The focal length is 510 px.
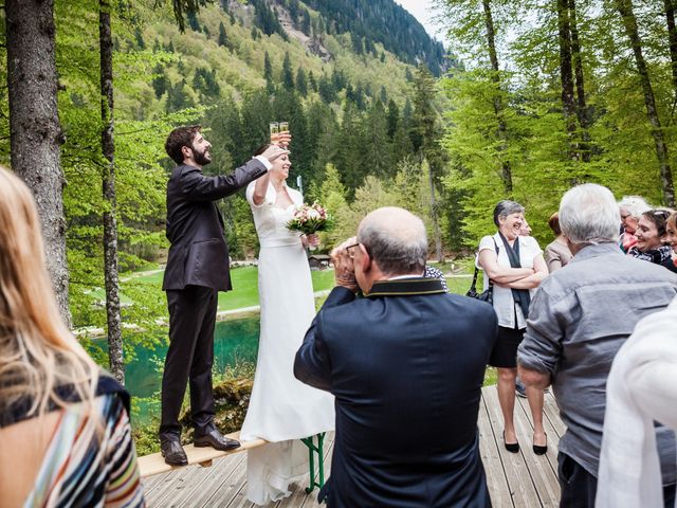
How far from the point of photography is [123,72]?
7598 millimetres

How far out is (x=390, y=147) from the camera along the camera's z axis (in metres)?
62.2

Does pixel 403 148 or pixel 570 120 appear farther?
pixel 403 148

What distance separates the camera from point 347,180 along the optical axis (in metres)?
62.2

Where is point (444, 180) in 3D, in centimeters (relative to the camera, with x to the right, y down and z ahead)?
(317, -219, 1517)

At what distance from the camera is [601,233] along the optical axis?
2.27 metres

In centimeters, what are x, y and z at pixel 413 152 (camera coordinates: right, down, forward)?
(867, -1174, 5912)

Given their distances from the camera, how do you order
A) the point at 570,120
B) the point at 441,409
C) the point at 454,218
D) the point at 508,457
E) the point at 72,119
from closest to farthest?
the point at 441,409 < the point at 508,457 < the point at 72,119 < the point at 570,120 < the point at 454,218

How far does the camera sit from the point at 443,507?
1.70m

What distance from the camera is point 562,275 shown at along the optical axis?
7.31ft

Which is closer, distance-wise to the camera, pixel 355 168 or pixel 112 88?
pixel 112 88

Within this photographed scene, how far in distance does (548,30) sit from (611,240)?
10811 millimetres

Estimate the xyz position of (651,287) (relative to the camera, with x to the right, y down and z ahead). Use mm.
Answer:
(1301, 139, 2117)

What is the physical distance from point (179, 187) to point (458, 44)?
1232 cm

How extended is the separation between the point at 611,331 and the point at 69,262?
8.19m

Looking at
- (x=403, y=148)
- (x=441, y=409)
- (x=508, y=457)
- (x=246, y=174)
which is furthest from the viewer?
(x=403, y=148)

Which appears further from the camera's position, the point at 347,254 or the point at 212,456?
the point at 212,456

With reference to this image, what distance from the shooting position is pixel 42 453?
2.94 feet

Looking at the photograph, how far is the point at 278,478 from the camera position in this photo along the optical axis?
3.59 metres

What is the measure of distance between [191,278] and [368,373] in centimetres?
161

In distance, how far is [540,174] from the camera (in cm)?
1147

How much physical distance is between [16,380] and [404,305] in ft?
3.84

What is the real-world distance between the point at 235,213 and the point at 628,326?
55.6 metres
